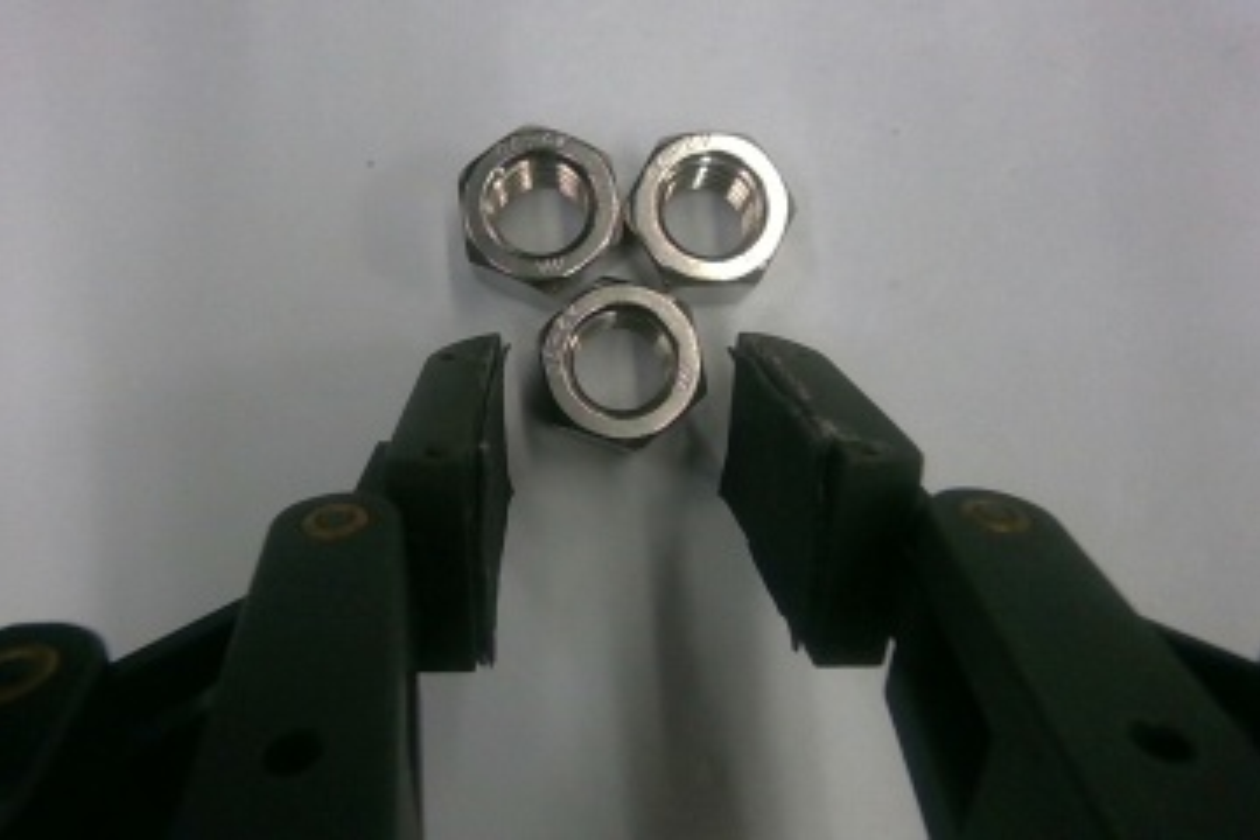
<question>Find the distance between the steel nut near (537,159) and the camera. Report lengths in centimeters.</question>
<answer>I'd say 10.0 centimeters.</answer>
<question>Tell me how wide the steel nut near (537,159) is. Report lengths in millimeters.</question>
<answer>21 millimeters wide.</answer>
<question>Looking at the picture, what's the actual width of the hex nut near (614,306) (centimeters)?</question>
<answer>It measures about 2.0 centimeters.</answer>
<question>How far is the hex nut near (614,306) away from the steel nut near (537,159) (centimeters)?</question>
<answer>Roughly 2.2 centimeters.</answer>
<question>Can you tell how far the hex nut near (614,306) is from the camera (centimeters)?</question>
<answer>Maybe 10.0 centimeters.</answer>
